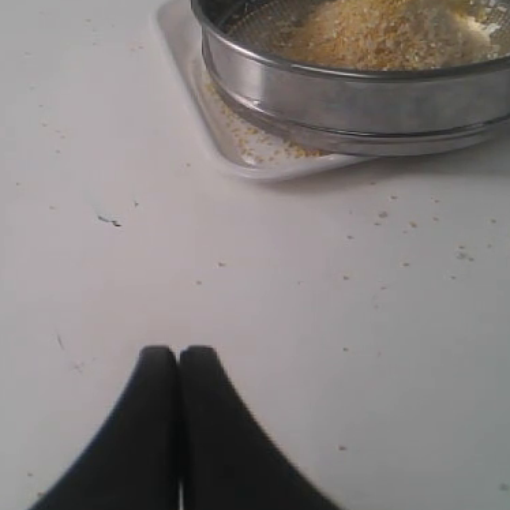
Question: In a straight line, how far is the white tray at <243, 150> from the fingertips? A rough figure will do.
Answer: 244 millimetres.

